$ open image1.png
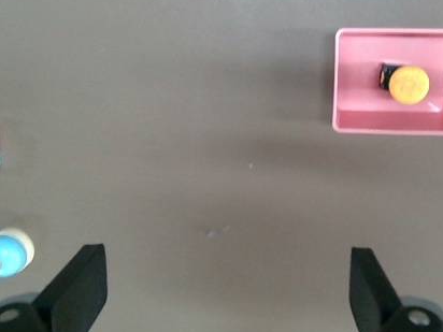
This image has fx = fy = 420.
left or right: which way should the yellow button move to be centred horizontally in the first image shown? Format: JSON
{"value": "left"}
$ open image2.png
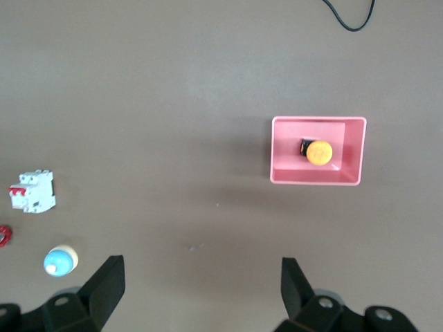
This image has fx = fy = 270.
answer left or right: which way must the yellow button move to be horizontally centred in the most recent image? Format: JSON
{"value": "left"}
